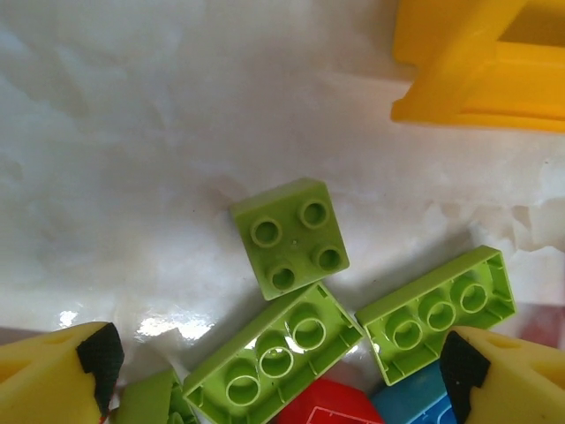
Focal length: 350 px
### How much more must the gripper move forward for its fingers to be level with the red brick at (331,402)? [centimetres]
~1.6 centimetres

### In gripper-forward terms, how far away is the square lime brick at (290,237) from the tips? [centimetres]
~2.9 centimetres

### Describe the move, relative to the hand, that would put the fingertips at the upside-down lime brick at (274,358). [centimetres]
0.2 centimetres left / 3.6 centimetres down / 2.6 centimetres forward

### Check: the red brick at (331,402) lies to the left of the end effector? Yes or no?
no

### What's the left-right separation from the fingertips to the square lime brick at (290,237)? [centimetres]
0.3 centimetres right

### Tell me whether the red brick at (331,402) is above or below the gripper axis in the wrist view, and how far. [centimetres]
4.7 centimetres down

